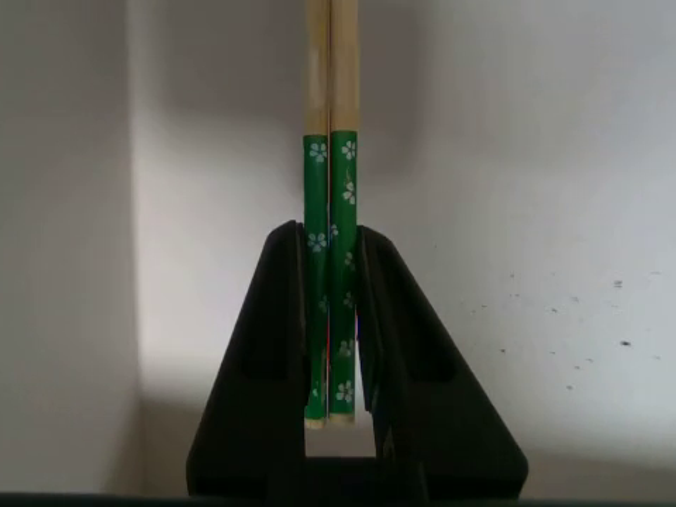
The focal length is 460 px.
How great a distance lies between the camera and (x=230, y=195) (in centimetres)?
17.2

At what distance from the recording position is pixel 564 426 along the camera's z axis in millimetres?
208

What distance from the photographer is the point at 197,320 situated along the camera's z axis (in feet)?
0.626

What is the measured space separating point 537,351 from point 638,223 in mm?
61

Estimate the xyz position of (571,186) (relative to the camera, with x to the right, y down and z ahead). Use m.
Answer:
(0.082, -0.024, 0.170)

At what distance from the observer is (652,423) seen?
0.207 metres

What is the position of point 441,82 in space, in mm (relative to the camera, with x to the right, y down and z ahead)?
(33, -56, 154)

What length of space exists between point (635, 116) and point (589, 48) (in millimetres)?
28

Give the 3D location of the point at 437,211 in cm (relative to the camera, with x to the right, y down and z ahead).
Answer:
(3.6, -1.5, 17.4)

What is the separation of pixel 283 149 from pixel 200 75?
0.039 m

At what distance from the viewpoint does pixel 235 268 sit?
0.184m

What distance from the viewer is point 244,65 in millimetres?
155

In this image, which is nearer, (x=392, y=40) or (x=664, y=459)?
(x=392, y=40)

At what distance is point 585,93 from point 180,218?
147 millimetres

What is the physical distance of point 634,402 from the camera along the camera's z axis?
0.204 meters

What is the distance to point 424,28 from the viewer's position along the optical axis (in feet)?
0.484

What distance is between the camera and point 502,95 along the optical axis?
0.156 meters

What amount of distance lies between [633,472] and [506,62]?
18.7 cm

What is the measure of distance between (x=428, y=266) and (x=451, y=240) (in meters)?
0.013
